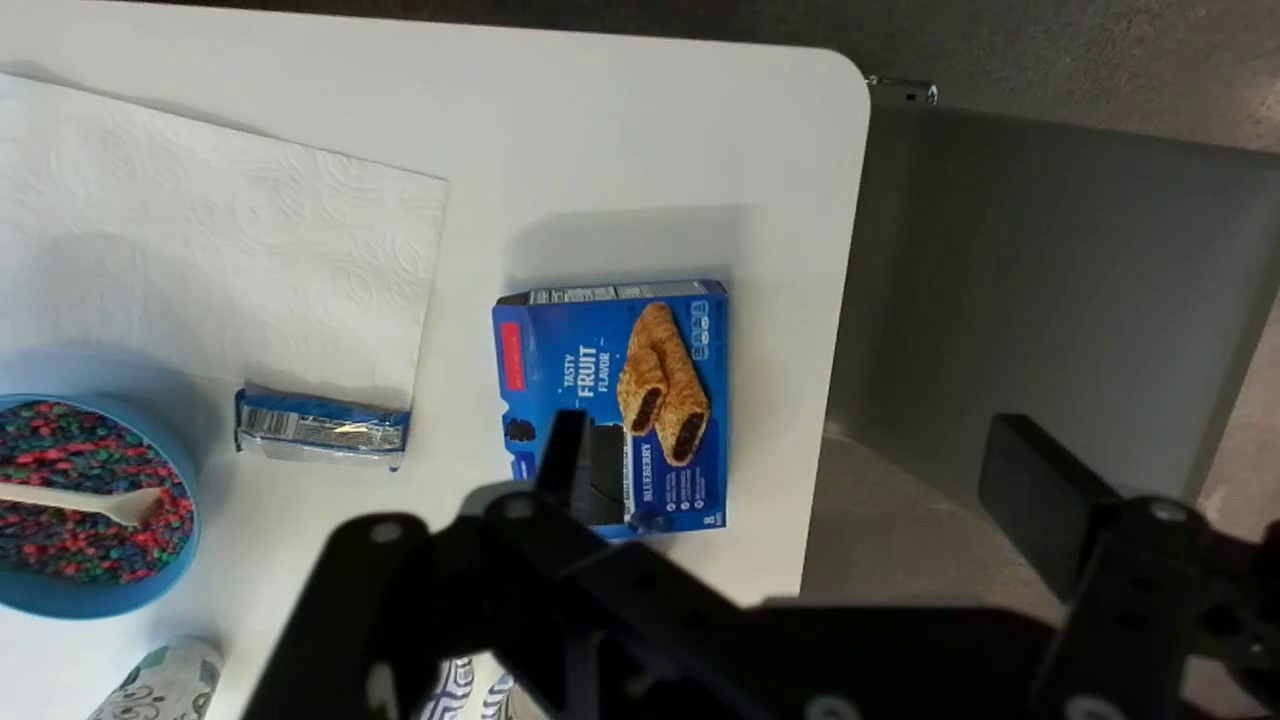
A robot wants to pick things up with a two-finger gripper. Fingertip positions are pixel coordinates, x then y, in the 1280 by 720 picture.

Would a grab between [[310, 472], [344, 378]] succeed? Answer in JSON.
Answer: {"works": true}

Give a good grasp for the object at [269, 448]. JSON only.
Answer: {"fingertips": [[326, 475], [328, 375]]}

